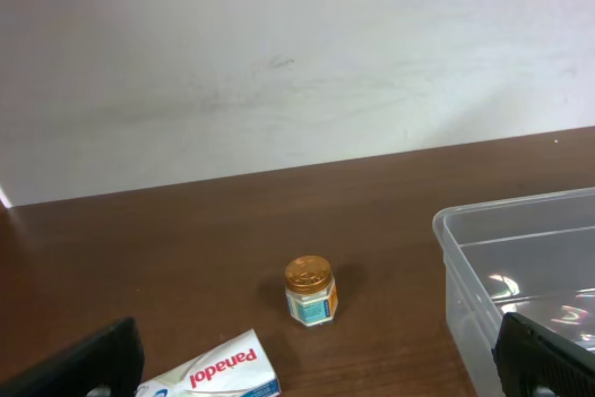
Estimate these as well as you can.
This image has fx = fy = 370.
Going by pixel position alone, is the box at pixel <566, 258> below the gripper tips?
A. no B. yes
A
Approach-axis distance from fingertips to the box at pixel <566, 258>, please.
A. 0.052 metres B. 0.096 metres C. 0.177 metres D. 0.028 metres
C
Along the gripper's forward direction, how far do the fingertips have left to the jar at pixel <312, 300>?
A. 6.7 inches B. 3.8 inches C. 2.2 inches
A
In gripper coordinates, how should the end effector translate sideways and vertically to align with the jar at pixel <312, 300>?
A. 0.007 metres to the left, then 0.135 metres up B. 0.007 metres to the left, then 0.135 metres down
B
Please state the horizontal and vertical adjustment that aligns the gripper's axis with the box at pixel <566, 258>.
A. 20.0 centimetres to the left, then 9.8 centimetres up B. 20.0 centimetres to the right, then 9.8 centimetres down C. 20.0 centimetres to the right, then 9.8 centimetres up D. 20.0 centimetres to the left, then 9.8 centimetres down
B
